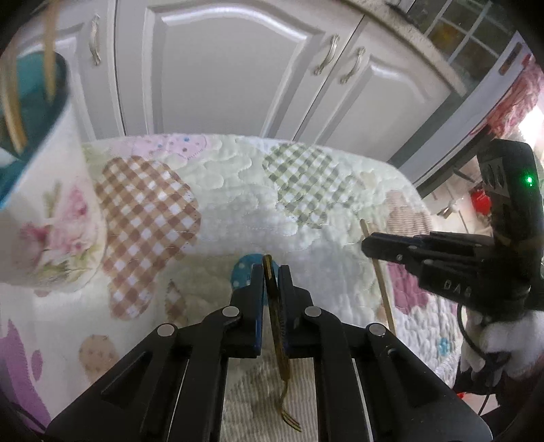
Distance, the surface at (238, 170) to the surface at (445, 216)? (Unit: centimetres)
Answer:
About 191.0 cm.
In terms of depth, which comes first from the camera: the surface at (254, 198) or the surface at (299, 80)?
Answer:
The surface at (254, 198).
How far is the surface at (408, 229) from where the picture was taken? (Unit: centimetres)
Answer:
About 24.7 cm.
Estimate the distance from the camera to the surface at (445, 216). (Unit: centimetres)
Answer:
About 132.4 cm.
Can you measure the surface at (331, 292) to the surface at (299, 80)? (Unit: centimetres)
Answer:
About 42.5 cm.
